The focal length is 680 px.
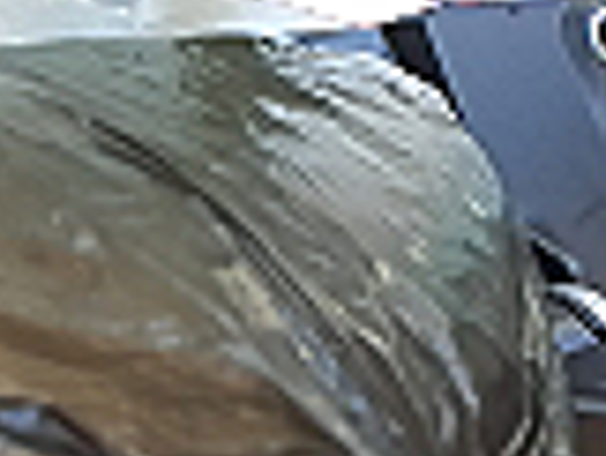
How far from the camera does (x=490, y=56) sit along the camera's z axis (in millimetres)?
581

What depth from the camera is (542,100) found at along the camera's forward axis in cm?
58.7

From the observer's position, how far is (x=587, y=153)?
587mm

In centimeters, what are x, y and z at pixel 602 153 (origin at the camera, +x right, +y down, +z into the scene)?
(25.8, -6.5, 59.1)

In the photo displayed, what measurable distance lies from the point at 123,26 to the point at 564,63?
0.478 meters

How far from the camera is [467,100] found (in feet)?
1.849

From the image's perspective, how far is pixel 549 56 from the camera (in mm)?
601

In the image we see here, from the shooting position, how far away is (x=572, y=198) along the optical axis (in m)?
0.569

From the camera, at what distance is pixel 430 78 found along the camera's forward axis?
57.6cm

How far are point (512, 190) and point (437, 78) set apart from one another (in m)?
0.112

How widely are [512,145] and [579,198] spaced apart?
0.072m

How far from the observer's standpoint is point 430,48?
57.3 cm

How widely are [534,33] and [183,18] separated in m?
0.405

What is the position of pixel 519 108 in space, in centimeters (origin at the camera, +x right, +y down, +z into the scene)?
(18.3, -10.1, 57.8)

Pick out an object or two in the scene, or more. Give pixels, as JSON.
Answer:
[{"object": "dark trash bag", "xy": [130, 272]}]
